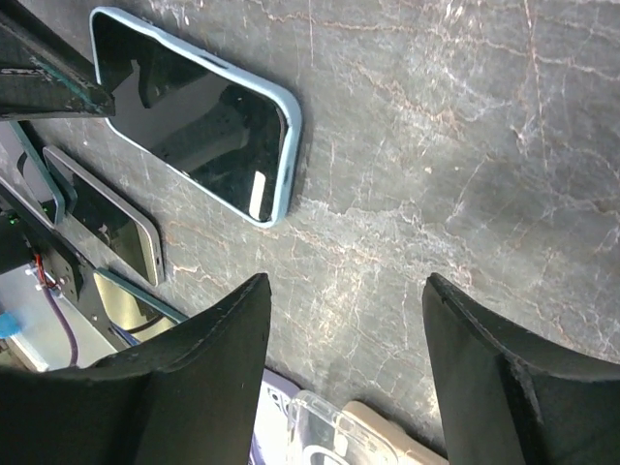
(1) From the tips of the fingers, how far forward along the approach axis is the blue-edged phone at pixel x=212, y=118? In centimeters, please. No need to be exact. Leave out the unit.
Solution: 10
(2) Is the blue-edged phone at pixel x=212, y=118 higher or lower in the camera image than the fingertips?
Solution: higher
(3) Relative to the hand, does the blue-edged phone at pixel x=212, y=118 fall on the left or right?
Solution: left
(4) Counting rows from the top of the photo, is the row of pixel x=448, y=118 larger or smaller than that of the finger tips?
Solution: smaller
